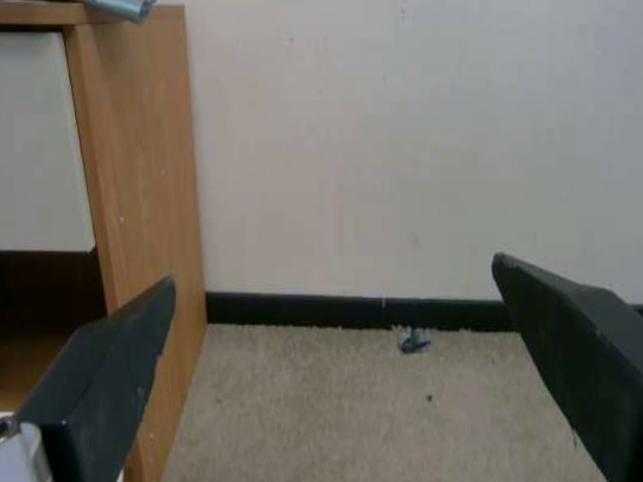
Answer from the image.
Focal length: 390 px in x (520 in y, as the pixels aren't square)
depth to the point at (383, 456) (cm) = 59
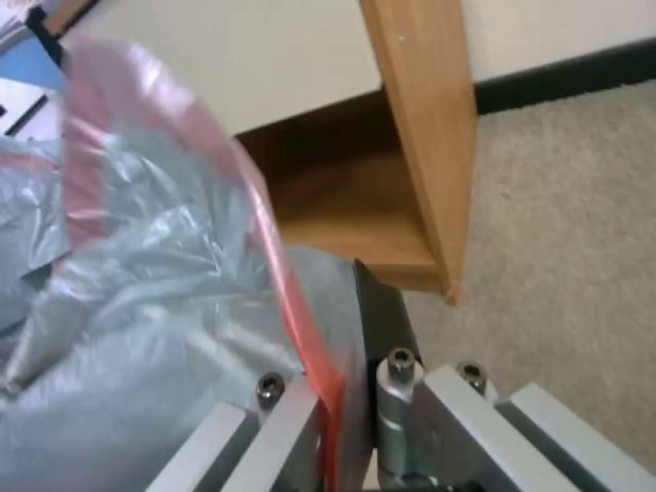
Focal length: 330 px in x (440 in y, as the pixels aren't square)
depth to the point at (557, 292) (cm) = 43
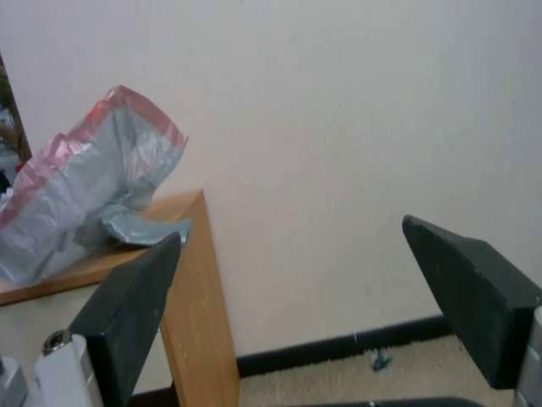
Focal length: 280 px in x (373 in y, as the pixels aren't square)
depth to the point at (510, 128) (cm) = 69
